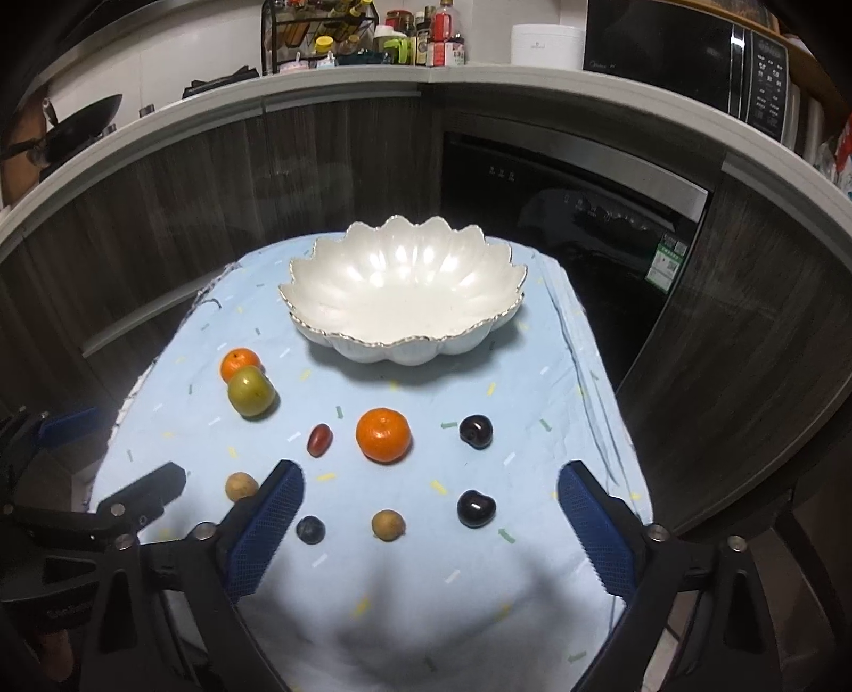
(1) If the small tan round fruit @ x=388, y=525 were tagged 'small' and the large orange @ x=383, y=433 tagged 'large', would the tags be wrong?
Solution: No.
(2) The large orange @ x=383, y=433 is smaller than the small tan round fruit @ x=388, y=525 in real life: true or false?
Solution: False.
